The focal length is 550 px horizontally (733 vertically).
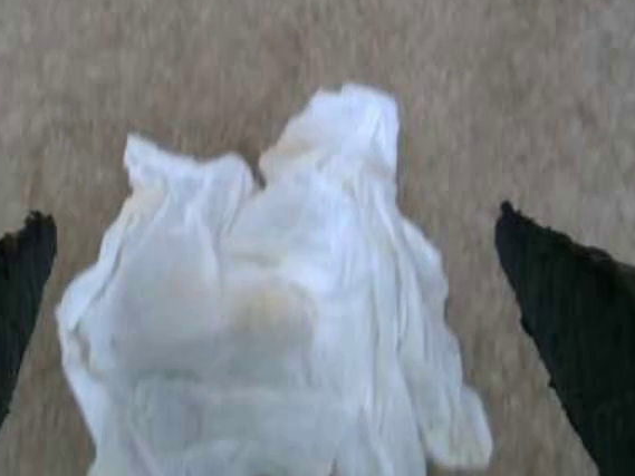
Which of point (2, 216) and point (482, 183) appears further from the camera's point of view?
point (482, 183)

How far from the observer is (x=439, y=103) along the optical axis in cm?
18.8

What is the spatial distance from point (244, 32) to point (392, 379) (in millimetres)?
95

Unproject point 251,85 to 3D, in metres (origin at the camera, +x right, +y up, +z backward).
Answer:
(-0.022, 0.037, -0.175)

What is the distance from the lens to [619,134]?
0.655ft

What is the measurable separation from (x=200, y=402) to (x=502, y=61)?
5.25 inches

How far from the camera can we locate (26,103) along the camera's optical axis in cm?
15.8

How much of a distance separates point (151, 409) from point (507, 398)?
104 millimetres

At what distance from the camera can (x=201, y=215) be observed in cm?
15.1

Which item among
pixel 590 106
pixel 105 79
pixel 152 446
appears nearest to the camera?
pixel 152 446

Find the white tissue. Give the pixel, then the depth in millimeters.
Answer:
(268, 326), 144 millimeters

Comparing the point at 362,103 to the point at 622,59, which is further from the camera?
the point at 622,59

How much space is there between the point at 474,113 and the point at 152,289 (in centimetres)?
11.4

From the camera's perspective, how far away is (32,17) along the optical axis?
0.537 ft

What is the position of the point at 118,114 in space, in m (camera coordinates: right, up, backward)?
(-0.062, 0.029, -0.163)

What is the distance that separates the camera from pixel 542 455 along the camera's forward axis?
6.67 inches

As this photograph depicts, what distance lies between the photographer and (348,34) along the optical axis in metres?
0.19

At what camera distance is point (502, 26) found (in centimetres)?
20.0
